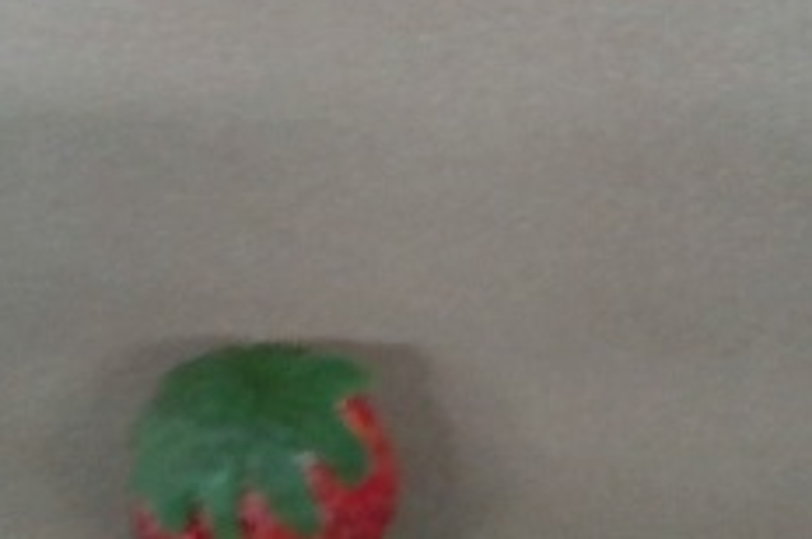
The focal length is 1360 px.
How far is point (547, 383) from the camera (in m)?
0.169
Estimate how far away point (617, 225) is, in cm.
16.6
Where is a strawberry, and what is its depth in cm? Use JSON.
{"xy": [260, 446], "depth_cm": 15.4}
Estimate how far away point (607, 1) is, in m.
0.164
